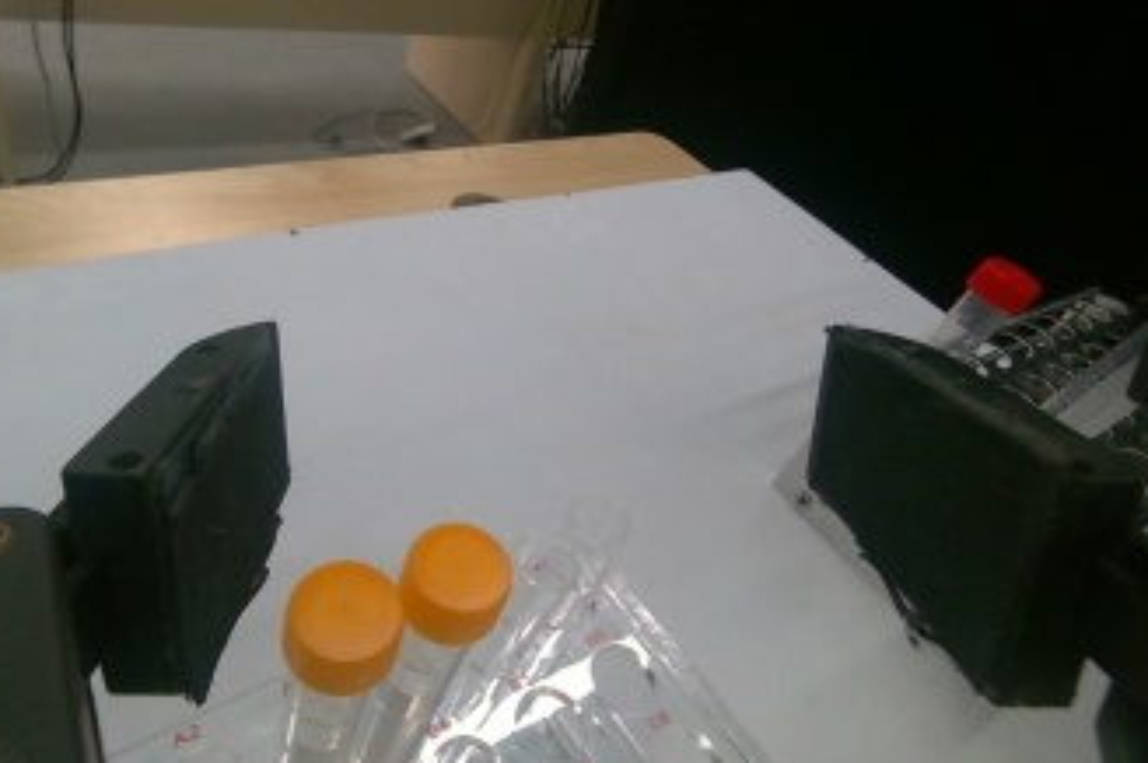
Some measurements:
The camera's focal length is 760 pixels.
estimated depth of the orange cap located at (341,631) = 0.129 meters
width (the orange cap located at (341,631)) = 0.020 meters
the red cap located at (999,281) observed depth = 0.273 meters
